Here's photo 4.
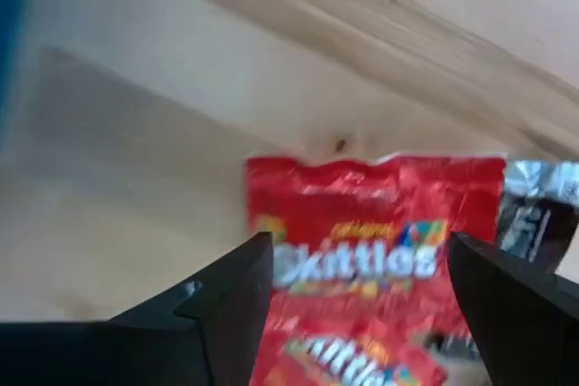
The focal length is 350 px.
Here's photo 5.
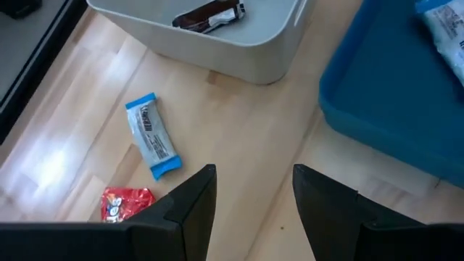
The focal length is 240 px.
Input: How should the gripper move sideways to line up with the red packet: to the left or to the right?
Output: left
